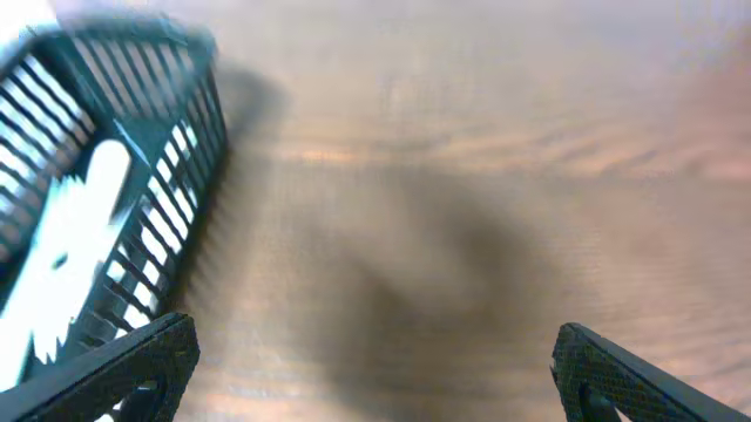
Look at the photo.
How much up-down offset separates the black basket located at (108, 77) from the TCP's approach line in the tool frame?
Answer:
up: 0.044 m
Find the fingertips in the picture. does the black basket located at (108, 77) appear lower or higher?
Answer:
higher
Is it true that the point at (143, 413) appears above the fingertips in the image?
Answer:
no
